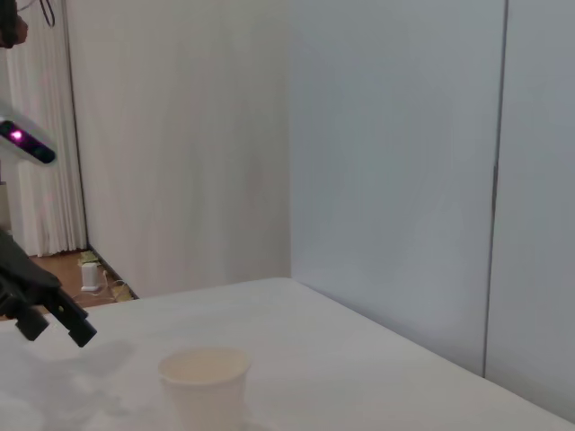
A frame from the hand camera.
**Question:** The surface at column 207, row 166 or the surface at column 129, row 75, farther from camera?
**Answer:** The surface at column 129, row 75

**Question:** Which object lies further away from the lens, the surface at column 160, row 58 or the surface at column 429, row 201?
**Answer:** The surface at column 160, row 58

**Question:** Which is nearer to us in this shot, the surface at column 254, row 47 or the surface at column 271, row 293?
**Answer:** The surface at column 271, row 293

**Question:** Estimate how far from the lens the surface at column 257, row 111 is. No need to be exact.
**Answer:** 114 cm

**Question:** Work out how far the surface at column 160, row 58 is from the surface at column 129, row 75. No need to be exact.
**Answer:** 38 cm

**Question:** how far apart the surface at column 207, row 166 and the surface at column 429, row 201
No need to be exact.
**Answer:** 90 cm

